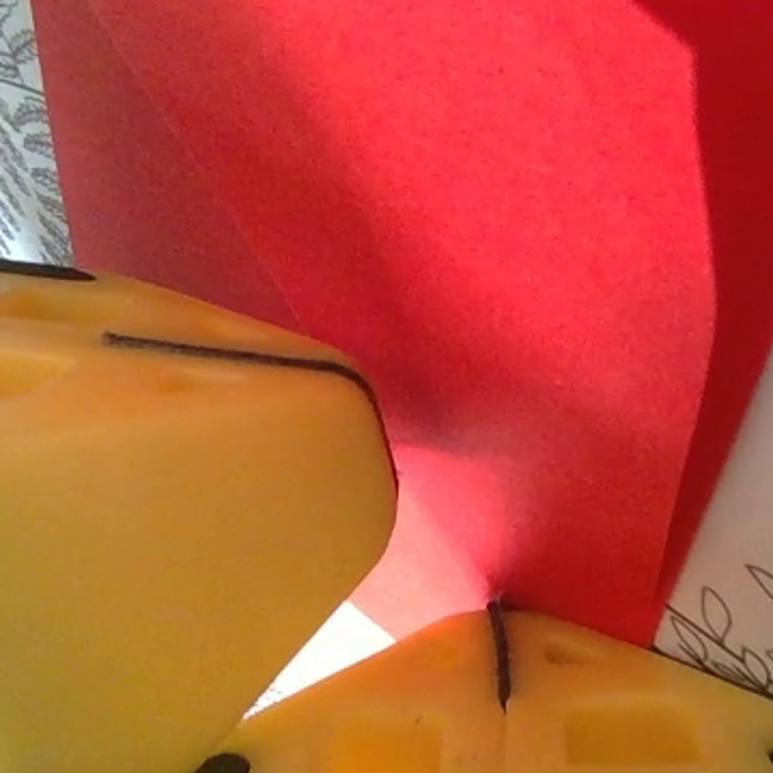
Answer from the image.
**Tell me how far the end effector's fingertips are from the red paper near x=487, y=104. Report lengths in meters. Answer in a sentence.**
The distance from the fingertips to the red paper near x=487, y=104 is 0.061 m.

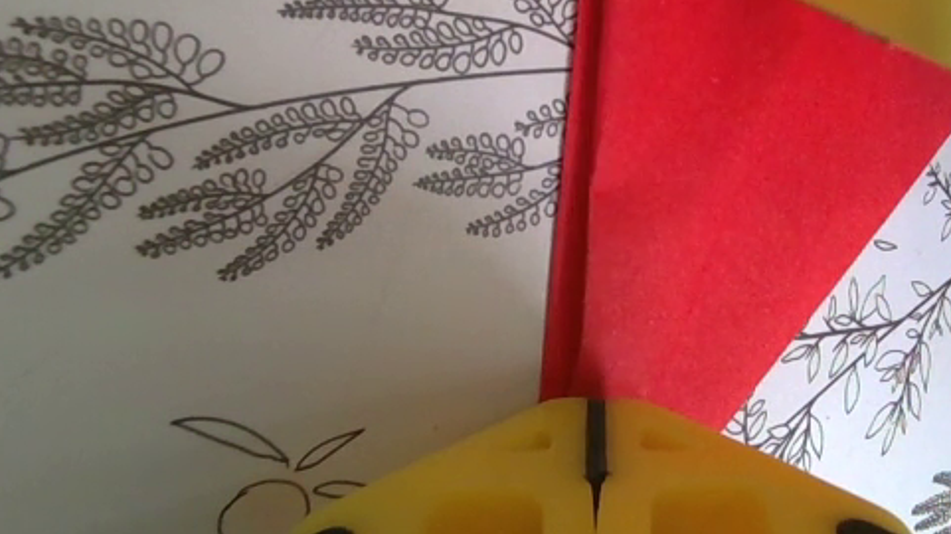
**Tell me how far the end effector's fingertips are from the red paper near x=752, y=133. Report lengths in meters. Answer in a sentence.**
The distance from the fingertips to the red paper near x=752, y=133 is 0.044 m.

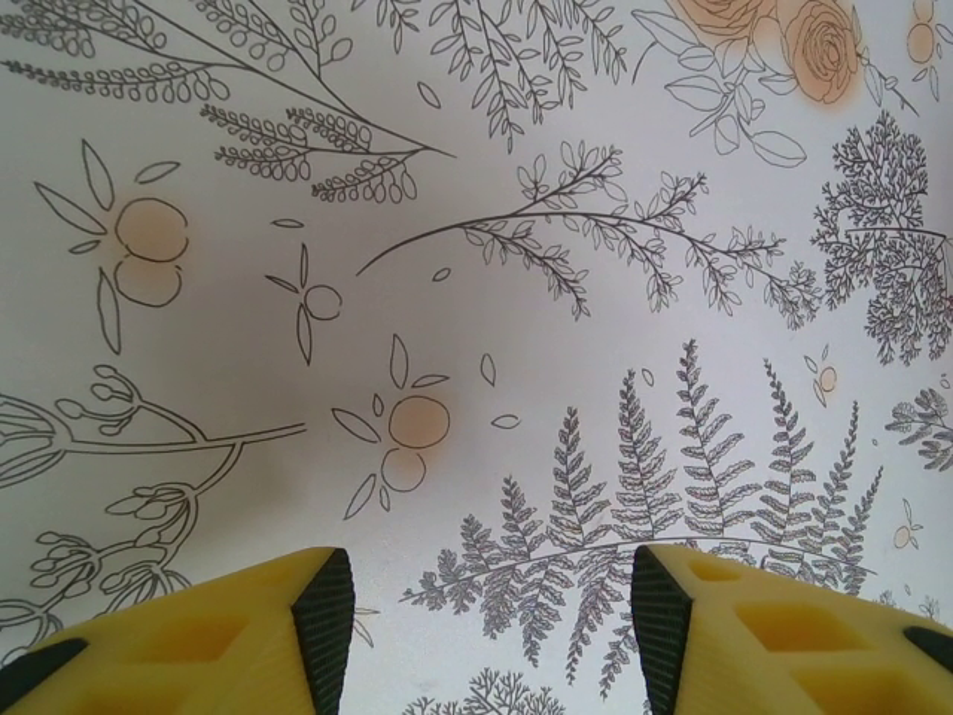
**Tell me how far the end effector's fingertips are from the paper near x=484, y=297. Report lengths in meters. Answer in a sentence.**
The distance from the fingertips to the paper near x=484, y=297 is 0.054 m.

